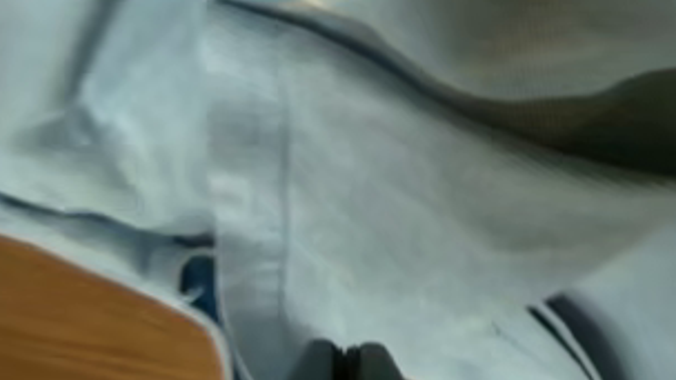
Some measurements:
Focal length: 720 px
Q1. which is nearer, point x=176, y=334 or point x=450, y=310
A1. Point x=450, y=310 is in front.

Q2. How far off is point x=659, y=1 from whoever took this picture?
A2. About 11.2cm.

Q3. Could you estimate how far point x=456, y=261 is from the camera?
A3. Estimated at 16.1cm.

